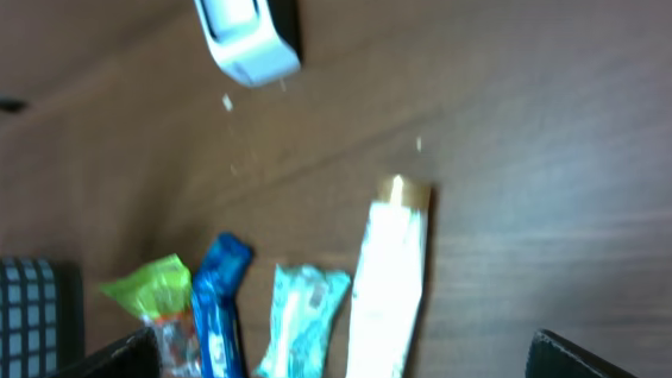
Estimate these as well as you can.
**Question:** For an arm entering from the right edge of the camera's view, which of the white barcode scanner or the white tube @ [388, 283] is first in line?
**Answer:** the white tube

**Question:** Which would a vertical shutter slit moving right-to-left across the frame expose first, the white tube or the white barcode scanner?
**Answer:** the white tube

